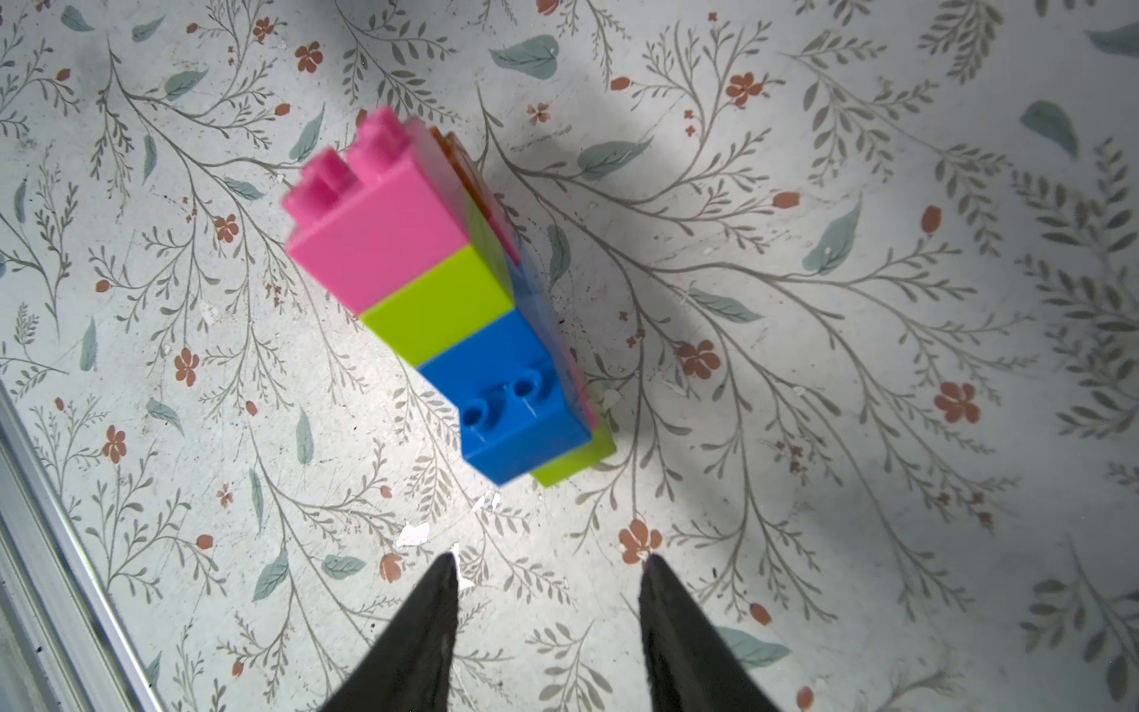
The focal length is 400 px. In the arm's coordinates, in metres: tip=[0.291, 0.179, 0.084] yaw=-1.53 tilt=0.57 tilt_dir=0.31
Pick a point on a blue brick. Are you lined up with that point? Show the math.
Blue brick: at (512, 407)
Where the gripper would land: (585, 491)
Error right in the picture ≈ -0.013 m
Error up in the picture ≈ 0.037 m
Picture right, in the arm's axes = (cos(yaw), sin(yaw)) = (cos(-1.53), sin(-1.53)) = (0.041, -0.999)
Picture up, in the arm's axes = (-sin(yaw), cos(yaw)) = (0.999, 0.041)
Move = error right · picture right + error up · picture up = -0.013 · (0.041, -0.999) + 0.037 · (0.999, 0.041) = (0.036, 0.015) m
Target = tip + move = (0.291, 0.179) + (0.036, 0.015) = (0.327, 0.194) m
Distance to move = √(0.036² + 0.015²) = 0.039 m
Lined up (within 0.02 m)? 0.039 ≥ 0.02, so no
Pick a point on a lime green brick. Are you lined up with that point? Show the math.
Lime green brick: at (438, 309)
Where the gripper would land: (585, 491)
Error right in the picture ≈ -0.026 m
Error up in the picture ≈ 0.058 m
Picture right, in the arm's axes = (cos(yaw), sin(yaw)) = (cos(-1.53), sin(-1.53)) = (0.041, -0.999)
Picture up, in the arm's axes = (-sin(yaw), cos(yaw)) = (0.999, 0.041)
Move = error right · picture right + error up · picture up = -0.026 · (0.041, -0.999) + 0.058 · (0.999, 0.041) = (0.057, 0.028) m
Target = tip + move = (0.291, 0.179) + (0.057, 0.028) = (0.348, 0.207) m
Distance to move = √(0.057² + 0.028²) = 0.064 m
Lined up (within 0.02 m)? 0.064 ≥ 0.02, so no
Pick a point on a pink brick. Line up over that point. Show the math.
Pink brick: at (375, 235)
Where the gripper would land: (585, 491)
Error right in the picture ≈ -0.033 m
Error up in the picture ≈ 0.070 m
Picture right, in the arm's axes = (cos(yaw), sin(yaw)) = (cos(-1.53), sin(-1.53)) = (0.041, -0.999)
Picture up, in the arm's axes = (-sin(yaw), cos(yaw)) = (0.999, 0.041)
Move = error right · picture right + error up · picture up = -0.033 · (0.041, -0.999) + 0.070 · (0.999, 0.041) = (0.069, 0.036) m
Target = tip + move = (0.291, 0.179) + (0.069, 0.036) = (0.360, 0.215) m
Distance to move = √(0.069² + 0.036²) = 0.078 m
Lined up already (within 0.02 m)? 0.078 ≥ 0.02, so no
